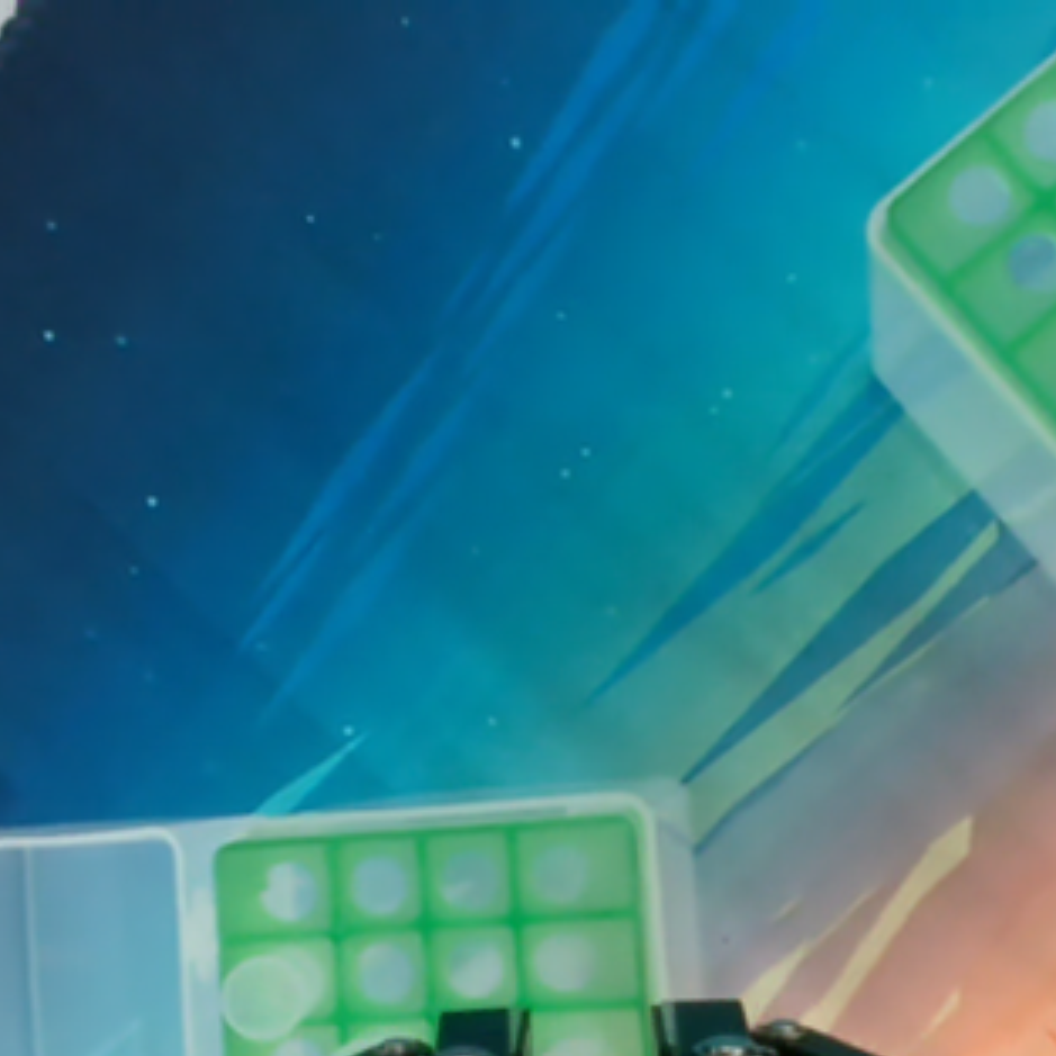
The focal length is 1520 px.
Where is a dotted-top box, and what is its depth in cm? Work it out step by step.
Location: (406, 926)
Edge pixels: (225, 978), (652, 942)
Span in the image = sqrt((652 - 225)**2 + (978 - 942)**2) = 429 px
Real span ~ 7.9 cm
Depth = focal length * real span / span in the image = 1520 * 7.9 / 429 = 28.0 cm
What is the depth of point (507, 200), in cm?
43.3
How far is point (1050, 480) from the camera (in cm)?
31.2
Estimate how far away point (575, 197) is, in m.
0.431
